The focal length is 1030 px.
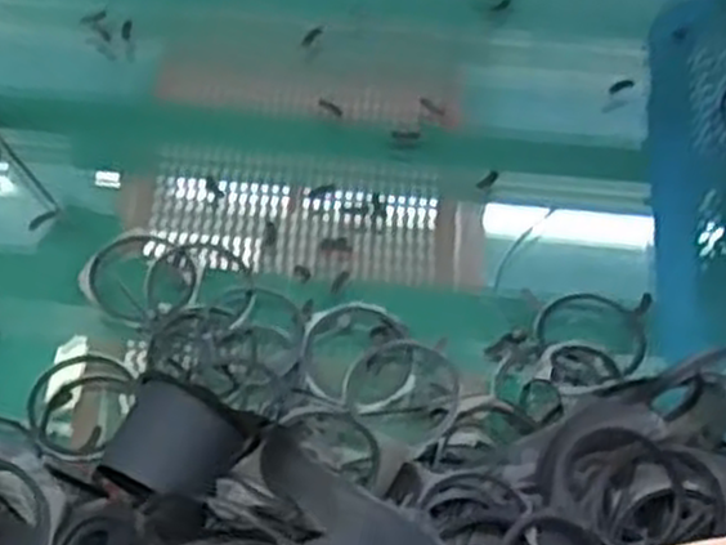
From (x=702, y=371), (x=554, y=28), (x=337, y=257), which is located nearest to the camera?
(x=702, y=371)

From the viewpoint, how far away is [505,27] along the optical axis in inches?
31.01

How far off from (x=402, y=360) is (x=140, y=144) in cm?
52.4

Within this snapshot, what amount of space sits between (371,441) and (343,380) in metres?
0.027

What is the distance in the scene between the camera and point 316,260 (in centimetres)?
69.1

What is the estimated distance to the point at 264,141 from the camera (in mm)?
809

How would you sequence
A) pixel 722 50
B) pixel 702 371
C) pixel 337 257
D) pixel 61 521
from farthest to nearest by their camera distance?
pixel 337 257
pixel 722 50
pixel 702 371
pixel 61 521

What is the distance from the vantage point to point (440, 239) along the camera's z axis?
747mm

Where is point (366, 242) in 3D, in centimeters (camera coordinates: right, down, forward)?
(0.1, -1.9, 71.5)

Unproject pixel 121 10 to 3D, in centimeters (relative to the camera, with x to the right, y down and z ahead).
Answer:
(-17.4, -18.5, 75.9)

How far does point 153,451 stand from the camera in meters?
0.272

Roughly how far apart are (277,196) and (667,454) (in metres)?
0.484

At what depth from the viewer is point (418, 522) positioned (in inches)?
10.91

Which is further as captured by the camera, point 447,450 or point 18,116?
point 18,116

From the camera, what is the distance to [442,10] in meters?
0.783

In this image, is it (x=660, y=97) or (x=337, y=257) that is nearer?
(x=660, y=97)

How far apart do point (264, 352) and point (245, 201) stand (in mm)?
404

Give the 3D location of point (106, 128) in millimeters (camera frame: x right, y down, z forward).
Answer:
(-196, -108, 792)

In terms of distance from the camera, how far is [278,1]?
2.590 ft

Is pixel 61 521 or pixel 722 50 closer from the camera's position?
pixel 61 521

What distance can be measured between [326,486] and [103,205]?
0.554 meters

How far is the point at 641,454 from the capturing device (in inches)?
11.36

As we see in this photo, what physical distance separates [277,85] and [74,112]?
6.07 inches
